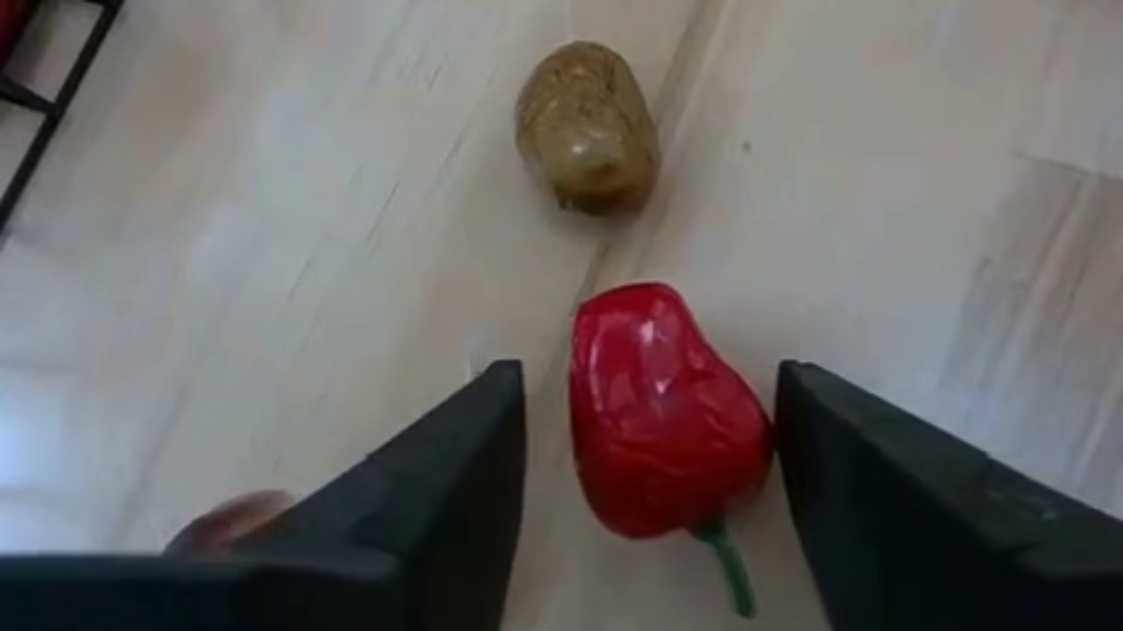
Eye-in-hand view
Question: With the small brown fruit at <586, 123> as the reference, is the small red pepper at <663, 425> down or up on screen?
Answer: down

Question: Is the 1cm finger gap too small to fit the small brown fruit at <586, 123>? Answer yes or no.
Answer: yes

